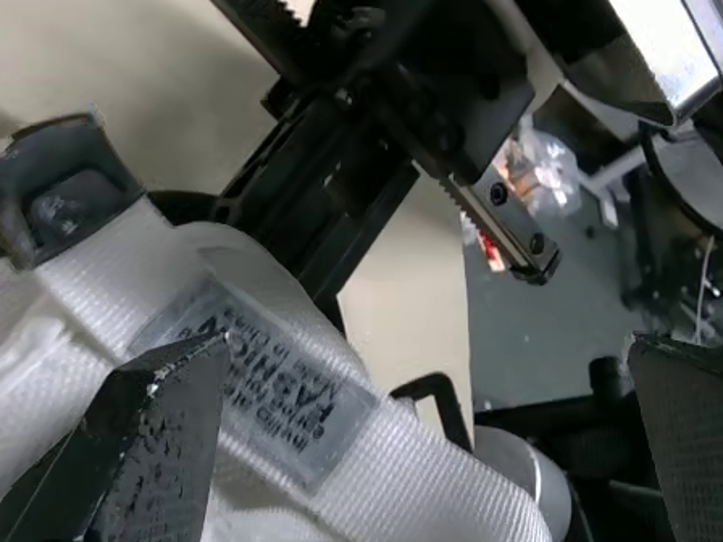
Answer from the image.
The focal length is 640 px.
Camera distance of the spot at column 667, row 408?
=> About 90 millimeters
Which is further off, the spot at column 289, row 131 or the spot at column 65, row 463?
=> The spot at column 289, row 131
Which one's nearer, the spot at column 250, row 4 or the spot at column 302, row 434?
=> The spot at column 302, row 434
Looking at this photo, is the spot at column 315, row 20 or the spot at column 263, row 286 farther from where the picture was taken?
=> The spot at column 315, row 20
